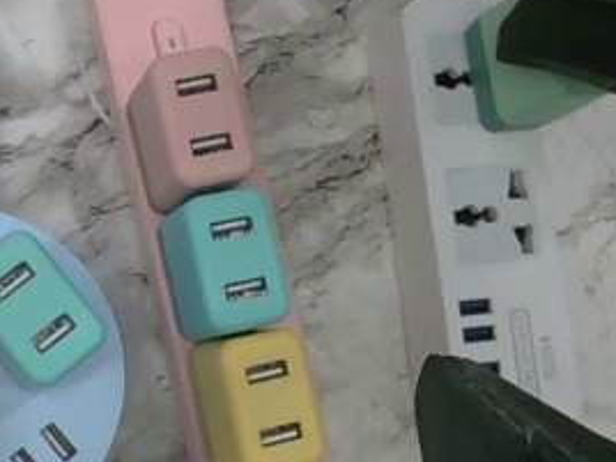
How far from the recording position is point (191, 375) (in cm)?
32.0

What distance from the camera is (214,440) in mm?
298

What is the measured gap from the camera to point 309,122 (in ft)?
1.240

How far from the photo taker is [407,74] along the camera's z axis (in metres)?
0.368

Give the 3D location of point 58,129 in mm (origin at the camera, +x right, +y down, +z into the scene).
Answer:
(-89, -36, 346)

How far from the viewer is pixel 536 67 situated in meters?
0.319

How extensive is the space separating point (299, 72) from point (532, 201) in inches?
3.80

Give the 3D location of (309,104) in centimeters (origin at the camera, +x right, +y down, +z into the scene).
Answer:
(-0.1, -4.7, 37.9)

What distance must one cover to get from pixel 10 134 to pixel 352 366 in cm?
14.9

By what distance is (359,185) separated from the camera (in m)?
0.381

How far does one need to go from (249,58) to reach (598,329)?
0.564 ft

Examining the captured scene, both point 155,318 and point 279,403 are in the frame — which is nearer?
point 279,403

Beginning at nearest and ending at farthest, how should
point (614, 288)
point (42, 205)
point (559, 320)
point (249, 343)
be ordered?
point (249, 343) → point (42, 205) → point (559, 320) → point (614, 288)

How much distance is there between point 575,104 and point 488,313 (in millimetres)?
76

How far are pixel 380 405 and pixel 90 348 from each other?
0.138m

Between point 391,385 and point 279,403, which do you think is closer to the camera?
point 279,403

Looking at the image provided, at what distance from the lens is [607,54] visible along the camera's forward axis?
28.9cm

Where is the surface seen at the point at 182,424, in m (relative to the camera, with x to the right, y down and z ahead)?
(-0.043, 0.066, 0.335)

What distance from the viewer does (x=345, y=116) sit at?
1.258 feet

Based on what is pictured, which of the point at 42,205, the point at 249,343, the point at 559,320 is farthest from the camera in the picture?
the point at 559,320

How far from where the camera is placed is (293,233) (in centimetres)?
36.9

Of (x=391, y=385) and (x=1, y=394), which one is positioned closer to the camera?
(x=1, y=394)

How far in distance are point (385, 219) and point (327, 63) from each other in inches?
2.48
